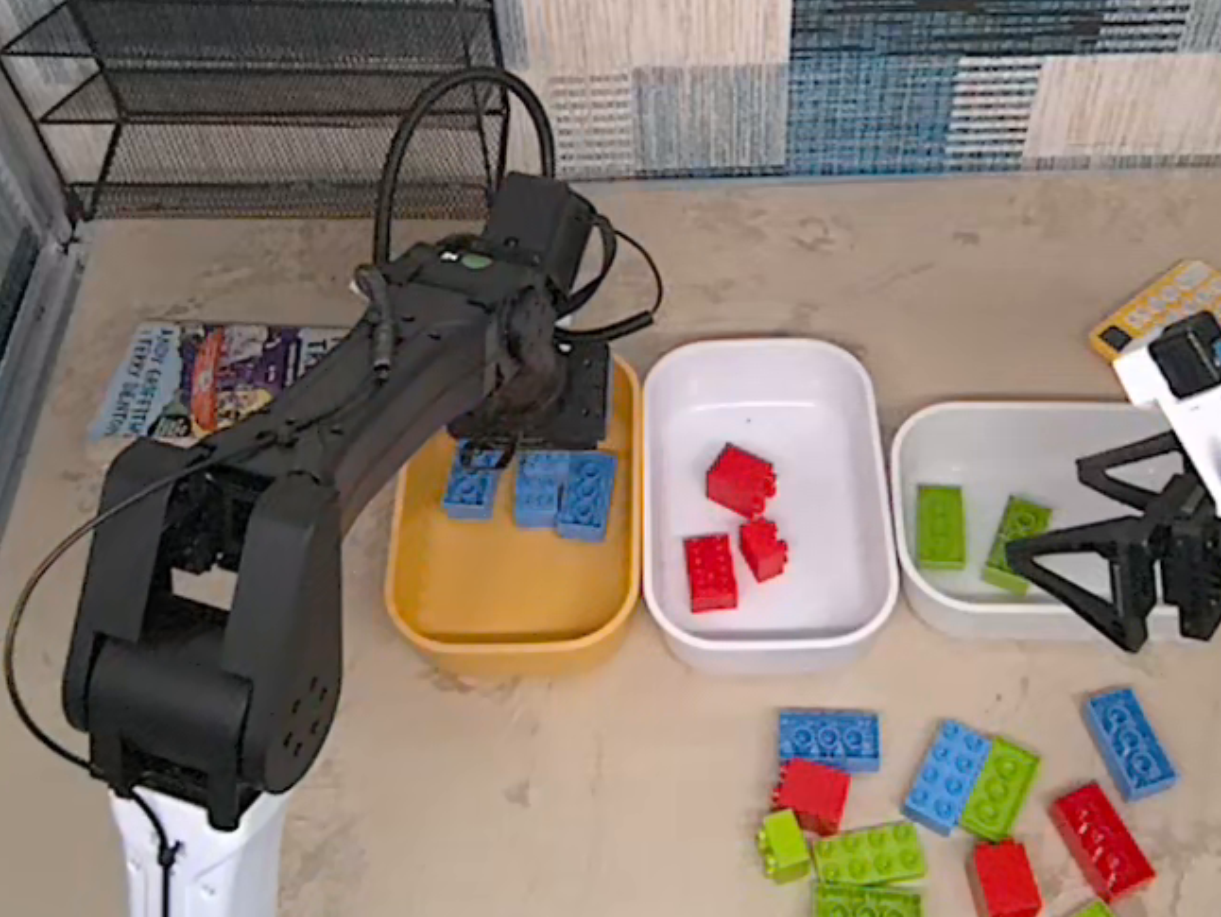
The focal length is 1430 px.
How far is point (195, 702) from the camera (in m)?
0.544
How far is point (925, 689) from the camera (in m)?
0.946
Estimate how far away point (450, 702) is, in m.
0.934
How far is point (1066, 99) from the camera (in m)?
1.231
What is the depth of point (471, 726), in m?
0.930
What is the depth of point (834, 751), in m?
0.902
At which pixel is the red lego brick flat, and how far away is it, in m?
(713, 562), 0.979 m
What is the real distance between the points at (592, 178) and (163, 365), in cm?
39.3
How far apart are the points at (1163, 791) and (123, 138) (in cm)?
91.1
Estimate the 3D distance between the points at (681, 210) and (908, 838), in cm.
55.9
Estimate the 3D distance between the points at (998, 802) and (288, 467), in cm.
52.9
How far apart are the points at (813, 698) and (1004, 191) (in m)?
0.511
